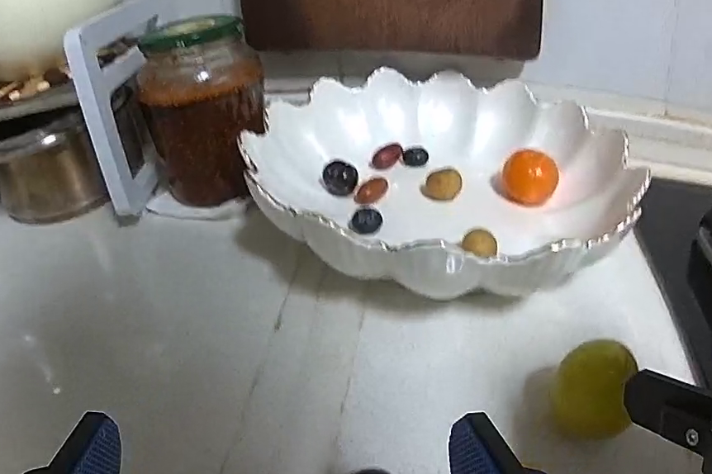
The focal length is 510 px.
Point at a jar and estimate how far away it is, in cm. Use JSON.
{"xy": [200, 82], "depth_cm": 34.6}
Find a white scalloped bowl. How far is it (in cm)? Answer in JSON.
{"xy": [466, 126], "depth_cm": 42.5}
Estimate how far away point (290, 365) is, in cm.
27.7
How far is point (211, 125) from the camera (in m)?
0.364
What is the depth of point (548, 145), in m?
0.378
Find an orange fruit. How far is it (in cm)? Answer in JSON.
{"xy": [530, 175], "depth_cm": 33.9}
